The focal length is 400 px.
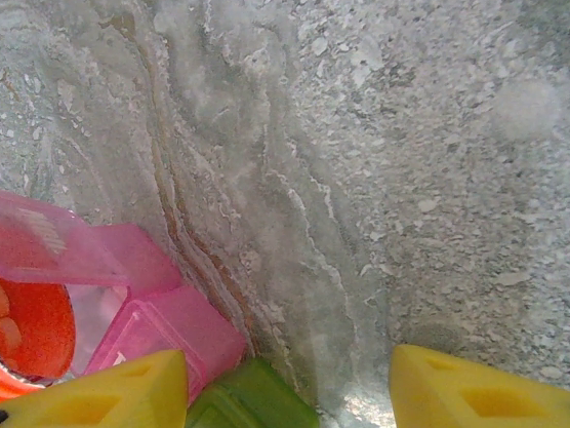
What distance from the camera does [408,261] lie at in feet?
0.303

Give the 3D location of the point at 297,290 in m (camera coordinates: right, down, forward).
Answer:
(0.003, 0.020, 0.105)

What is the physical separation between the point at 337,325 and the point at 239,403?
0.099 ft

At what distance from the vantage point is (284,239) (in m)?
0.106

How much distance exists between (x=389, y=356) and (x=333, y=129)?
57 millimetres

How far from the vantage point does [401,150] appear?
9.1cm

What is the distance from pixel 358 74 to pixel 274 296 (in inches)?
2.38

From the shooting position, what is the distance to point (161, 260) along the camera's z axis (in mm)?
120

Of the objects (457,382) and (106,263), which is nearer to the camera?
(457,382)

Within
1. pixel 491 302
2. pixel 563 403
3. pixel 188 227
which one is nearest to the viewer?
pixel 563 403

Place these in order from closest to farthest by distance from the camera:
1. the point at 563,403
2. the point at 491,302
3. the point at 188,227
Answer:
the point at 563,403 → the point at 491,302 → the point at 188,227

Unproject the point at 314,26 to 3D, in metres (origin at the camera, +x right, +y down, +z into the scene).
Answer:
(0.007, -0.046, 0.097)

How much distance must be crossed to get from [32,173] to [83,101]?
0.039 m

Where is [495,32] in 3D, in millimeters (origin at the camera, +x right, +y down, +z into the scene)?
(43, -37, 81)

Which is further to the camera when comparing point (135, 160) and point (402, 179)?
point (135, 160)

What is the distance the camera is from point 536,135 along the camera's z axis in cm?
7.9

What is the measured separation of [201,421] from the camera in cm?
8.8

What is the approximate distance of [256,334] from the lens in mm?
112

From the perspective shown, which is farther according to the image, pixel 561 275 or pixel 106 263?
pixel 106 263

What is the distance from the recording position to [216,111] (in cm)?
11.1

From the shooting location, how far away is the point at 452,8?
0.275 feet

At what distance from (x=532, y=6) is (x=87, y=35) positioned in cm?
12.6

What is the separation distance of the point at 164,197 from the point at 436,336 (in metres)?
0.084
